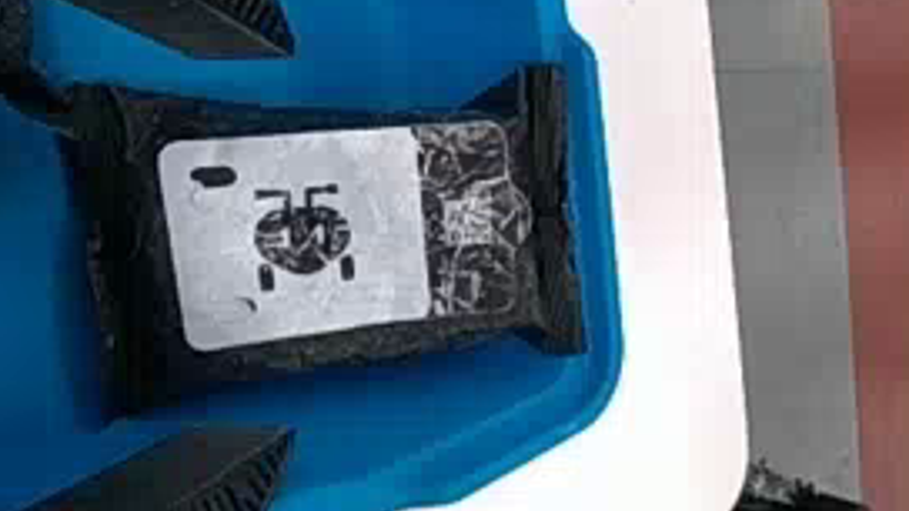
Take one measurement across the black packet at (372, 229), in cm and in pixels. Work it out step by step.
Actual size ≈ 12.3 cm
Opposite edges: (93, 251), (569, 215)
Size in pixels = √((569 − 93)² + (251 − 215)²) = 477 px
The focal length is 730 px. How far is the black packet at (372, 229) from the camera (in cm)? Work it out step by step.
Depth = focal length × actual size ÷ size in pixels = 730 × 12.3 ÷ 477 = 18.8 cm
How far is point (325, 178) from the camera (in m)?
0.18
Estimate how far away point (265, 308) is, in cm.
18.3
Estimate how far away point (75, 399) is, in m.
0.20
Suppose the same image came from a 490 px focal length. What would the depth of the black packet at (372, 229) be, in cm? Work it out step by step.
Depth = focal length × actual size ÷ size in pixels = 490 × 12.3 ÷ 477 = 12.6 cm
